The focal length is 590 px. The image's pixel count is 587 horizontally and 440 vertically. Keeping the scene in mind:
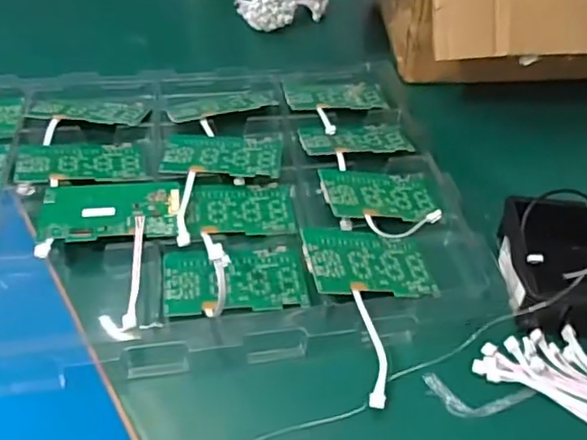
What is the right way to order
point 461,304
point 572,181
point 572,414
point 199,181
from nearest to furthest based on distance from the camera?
point 572,414 → point 461,304 → point 199,181 → point 572,181

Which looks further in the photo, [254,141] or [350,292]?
[254,141]

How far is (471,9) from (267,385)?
50.6 centimetres

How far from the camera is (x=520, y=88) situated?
89.1 cm

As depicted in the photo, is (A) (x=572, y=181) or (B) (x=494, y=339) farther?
(A) (x=572, y=181)

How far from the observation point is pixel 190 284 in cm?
56.4

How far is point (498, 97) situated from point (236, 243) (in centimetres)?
49.6

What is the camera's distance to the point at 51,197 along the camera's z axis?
0.619 metres

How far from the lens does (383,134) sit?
753 mm

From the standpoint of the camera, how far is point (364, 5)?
1.047m

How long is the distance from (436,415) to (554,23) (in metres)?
0.495

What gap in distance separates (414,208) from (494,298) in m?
0.137

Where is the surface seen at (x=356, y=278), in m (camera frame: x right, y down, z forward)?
(0.060, 0.055, 0.558)

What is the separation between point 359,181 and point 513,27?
0.907 feet

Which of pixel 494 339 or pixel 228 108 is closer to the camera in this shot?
pixel 494 339

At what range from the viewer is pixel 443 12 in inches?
28.10

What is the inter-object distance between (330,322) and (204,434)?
14.3 cm

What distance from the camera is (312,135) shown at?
2.421 feet

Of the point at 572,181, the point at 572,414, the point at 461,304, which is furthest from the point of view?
the point at 572,181

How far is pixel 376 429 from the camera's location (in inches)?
19.10

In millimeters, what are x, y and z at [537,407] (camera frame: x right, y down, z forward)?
(206, 158, 491)

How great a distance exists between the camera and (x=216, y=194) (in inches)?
26.07

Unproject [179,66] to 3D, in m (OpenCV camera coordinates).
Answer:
(-0.205, -0.277, 1.081)
